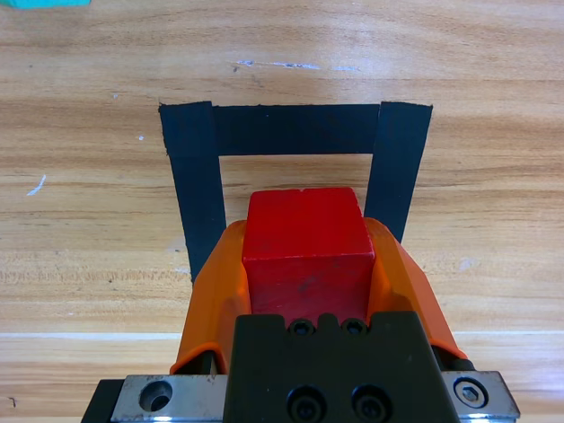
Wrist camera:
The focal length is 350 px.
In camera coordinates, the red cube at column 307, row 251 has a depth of 11.0 centimeters.
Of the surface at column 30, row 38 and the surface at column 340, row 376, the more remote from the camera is the surface at column 30, row 38.
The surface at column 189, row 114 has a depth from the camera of 13.3 centimeters.
